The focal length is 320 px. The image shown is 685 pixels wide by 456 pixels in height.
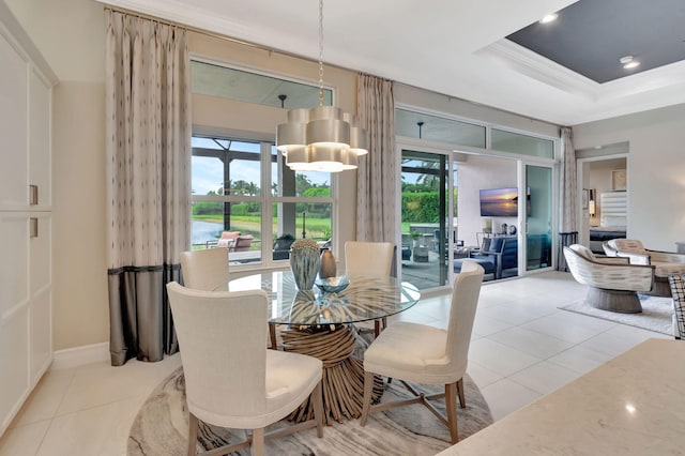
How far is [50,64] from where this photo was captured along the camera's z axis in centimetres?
261

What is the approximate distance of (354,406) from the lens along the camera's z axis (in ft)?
6.68

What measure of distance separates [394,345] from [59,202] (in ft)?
9.41

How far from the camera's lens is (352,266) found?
3.26 metres

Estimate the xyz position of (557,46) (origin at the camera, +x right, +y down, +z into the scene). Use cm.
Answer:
(265, -224, 401)

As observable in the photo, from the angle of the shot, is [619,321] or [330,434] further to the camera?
[619,321]

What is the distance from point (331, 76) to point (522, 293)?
4.25m

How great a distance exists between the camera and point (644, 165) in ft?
19.1

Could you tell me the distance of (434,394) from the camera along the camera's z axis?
2.18 metres

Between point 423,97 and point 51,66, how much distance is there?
13.5 ft

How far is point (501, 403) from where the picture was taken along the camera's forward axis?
2148mm

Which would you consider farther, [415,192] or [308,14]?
[415,192]

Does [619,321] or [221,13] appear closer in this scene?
[221,13]

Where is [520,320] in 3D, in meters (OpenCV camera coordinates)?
(2.09, 1.09, 3.80)

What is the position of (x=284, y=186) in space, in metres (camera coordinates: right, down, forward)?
(-0.67, -0.47, 3.72)

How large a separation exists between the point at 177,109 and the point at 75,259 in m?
1.54

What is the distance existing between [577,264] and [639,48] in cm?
283

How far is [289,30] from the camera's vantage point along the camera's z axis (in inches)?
131

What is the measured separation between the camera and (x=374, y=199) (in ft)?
13.5

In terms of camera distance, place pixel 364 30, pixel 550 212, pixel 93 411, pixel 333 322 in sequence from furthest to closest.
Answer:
pixel 550 212
pixel 364 30
pixel 93 411
pixel 333 322

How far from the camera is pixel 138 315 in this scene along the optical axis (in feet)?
9.18

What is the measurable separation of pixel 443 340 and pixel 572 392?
1435 mm

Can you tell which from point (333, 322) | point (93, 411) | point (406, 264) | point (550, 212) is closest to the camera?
point (333, 322)
